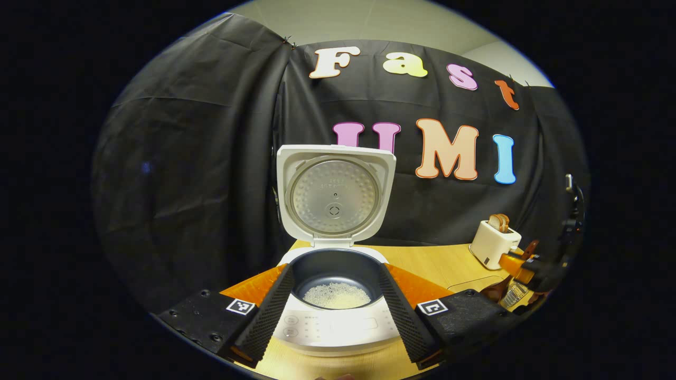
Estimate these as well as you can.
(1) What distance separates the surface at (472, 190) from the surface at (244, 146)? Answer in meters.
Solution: 1.009 m.
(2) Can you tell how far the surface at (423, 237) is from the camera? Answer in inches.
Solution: 27.9 in.
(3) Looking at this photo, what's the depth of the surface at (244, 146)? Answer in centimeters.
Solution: 56.9 cm.
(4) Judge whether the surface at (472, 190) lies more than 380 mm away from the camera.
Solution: Yes.
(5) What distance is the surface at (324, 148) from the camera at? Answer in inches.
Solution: 11.4 in.
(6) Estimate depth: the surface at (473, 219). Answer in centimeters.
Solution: 60.7 cm.
